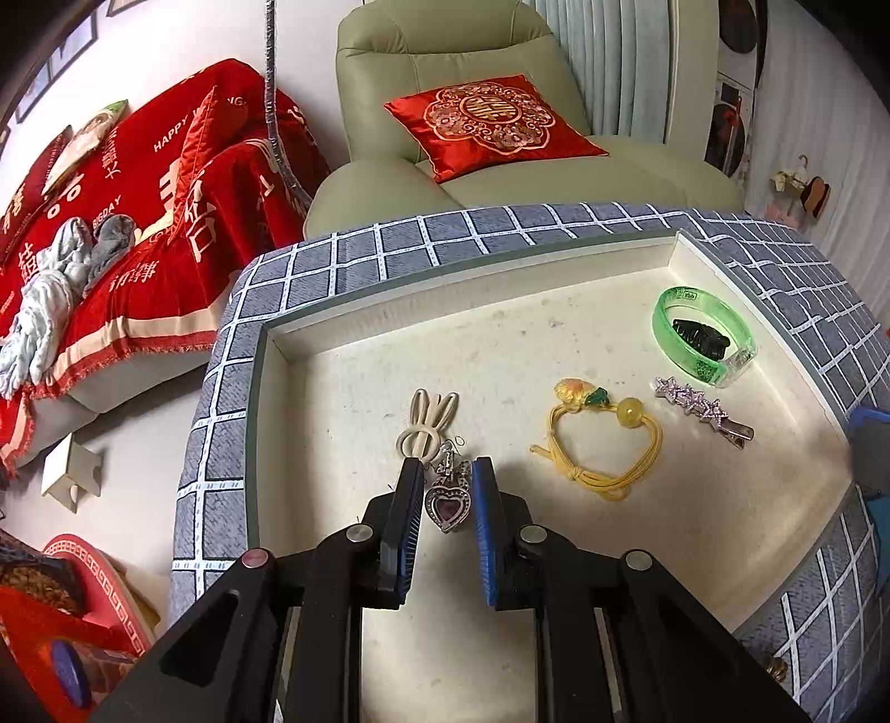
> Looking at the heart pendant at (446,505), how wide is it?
about 1.8 cm
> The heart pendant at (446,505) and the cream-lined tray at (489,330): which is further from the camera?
the cream-lined tray
